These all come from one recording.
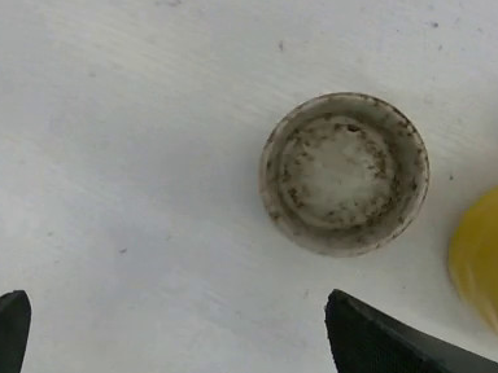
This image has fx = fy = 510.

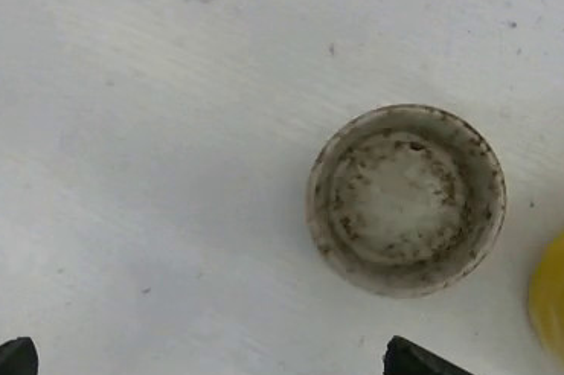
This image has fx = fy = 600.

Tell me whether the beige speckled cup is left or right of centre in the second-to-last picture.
right
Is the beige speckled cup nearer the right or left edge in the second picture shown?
right
